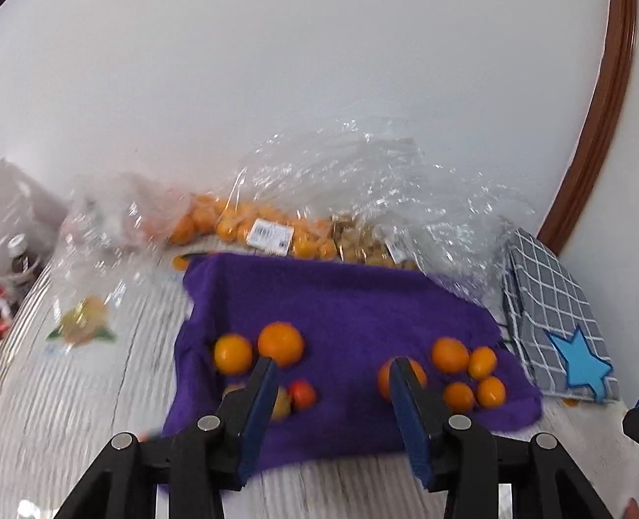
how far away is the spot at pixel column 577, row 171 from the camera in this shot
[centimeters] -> It's about 49.3 centimeters away.
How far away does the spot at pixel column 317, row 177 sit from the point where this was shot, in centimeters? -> It's about 42.7 centimeters away.
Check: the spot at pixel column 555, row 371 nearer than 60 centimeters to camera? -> yes
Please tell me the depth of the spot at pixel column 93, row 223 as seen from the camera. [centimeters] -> About 27.4 centimeters from the camera.
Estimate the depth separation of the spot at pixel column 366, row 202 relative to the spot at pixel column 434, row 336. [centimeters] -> My estimate is 10.1 centimeters.
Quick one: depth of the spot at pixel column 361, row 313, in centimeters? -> I'd estimate 34.3 centimeters.
